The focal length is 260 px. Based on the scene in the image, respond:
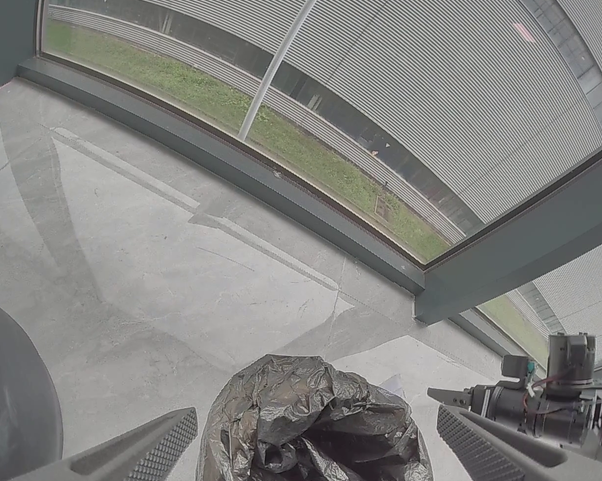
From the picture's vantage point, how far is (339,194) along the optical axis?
0.611m

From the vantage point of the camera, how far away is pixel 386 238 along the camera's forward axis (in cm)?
64.6

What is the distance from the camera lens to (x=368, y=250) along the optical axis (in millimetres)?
592

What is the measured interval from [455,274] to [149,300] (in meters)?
0.633

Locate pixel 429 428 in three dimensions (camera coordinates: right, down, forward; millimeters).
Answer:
(313, 446, 465)

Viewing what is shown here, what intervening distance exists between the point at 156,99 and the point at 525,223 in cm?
84.5

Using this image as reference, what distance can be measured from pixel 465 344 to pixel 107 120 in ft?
3.721

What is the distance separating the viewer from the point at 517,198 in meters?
0.473

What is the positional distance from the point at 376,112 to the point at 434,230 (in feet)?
1.068

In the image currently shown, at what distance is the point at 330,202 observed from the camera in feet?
2.020

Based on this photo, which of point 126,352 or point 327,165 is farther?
point 327,165

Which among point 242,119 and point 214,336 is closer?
point 214,336

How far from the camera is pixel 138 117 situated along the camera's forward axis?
0.470 m

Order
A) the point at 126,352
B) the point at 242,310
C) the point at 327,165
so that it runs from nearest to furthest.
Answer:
the point at 126,352, the point at 242,310, the point at 327,165

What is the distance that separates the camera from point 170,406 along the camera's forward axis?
0.952ft

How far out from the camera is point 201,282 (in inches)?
15.59

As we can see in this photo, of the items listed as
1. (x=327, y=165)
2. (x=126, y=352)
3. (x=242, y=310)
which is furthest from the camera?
(x=327, y=165)

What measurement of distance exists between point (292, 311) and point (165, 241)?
25.2cm

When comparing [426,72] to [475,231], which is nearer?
[426,72]

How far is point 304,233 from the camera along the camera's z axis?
1.862ft

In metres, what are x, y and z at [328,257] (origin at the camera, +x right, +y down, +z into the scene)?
(0.060, 0.038, 0.563)

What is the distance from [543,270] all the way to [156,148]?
0.818m

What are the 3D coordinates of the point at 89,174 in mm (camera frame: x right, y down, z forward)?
(-382, -134, 389)
